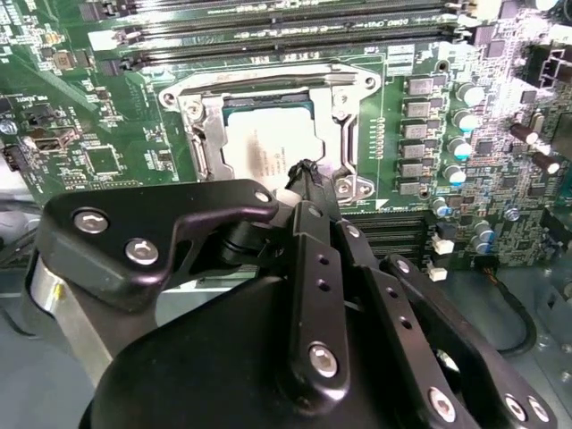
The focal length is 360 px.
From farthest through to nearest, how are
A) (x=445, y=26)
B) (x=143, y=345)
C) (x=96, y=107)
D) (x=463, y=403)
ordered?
(x=96, y=107) → (x=445, y=26) → (x=463, y=403) → (x=143, y=345)

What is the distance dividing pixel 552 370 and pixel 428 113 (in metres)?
0.13

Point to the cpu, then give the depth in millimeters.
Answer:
(260, 144), 173 millimeters

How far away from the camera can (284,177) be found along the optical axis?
18.3cm

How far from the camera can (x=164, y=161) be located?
18.9cm

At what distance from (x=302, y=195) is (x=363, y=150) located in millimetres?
56

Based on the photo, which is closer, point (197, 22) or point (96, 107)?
point (197, 22)

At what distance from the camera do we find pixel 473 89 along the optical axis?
15.4 cm

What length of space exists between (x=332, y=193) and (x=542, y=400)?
9.5 centimetres

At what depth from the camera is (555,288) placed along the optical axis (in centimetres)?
17.8

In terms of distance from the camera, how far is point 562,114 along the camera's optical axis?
166 mm

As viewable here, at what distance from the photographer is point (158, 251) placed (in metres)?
0.08

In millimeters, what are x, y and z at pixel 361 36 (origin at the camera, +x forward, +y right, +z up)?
(150, 33, 75)

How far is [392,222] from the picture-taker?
202 mm

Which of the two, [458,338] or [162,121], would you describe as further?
[162,121]

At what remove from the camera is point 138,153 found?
0.613ft

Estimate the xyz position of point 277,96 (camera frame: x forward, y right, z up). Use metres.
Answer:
(0.163, -0.003, 0.053)
